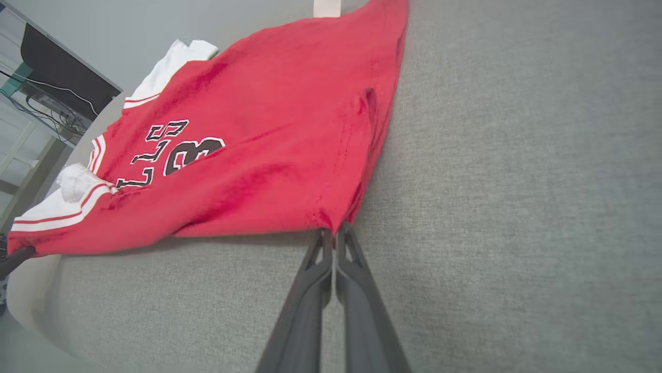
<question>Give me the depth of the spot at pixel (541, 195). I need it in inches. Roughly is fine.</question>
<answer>4in</answer>
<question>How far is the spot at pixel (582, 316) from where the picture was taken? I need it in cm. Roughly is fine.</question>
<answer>9cm</answer>
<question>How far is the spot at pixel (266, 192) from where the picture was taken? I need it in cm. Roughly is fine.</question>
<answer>17cm</answer>
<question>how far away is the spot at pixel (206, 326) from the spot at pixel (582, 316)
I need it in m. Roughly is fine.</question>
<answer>0.19m</answer>
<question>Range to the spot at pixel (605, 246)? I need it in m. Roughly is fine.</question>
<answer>0.09m</answer>
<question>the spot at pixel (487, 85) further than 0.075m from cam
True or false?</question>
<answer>true</answer>
